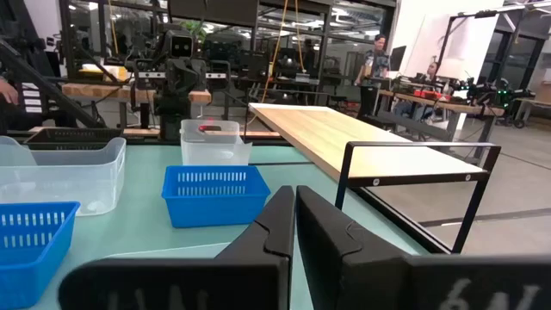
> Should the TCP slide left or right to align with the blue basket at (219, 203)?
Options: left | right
left
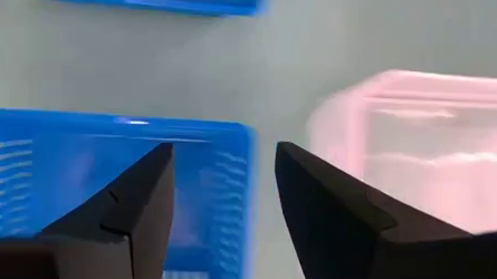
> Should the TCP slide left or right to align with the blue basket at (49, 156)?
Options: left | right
left
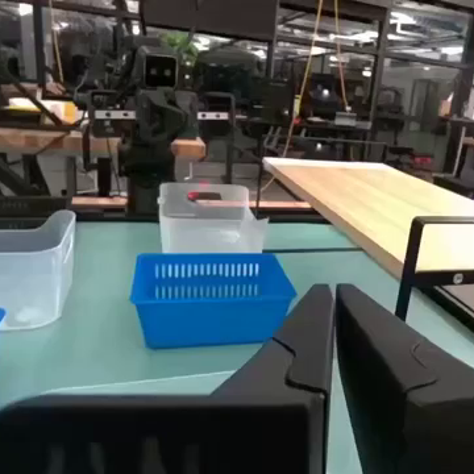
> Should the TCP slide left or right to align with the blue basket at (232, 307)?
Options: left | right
left
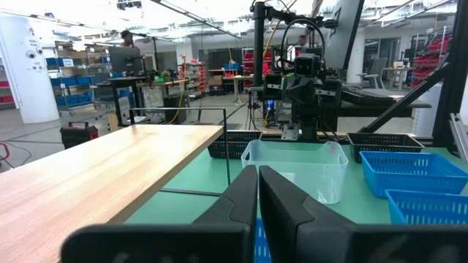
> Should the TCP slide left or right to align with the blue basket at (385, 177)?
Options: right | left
right
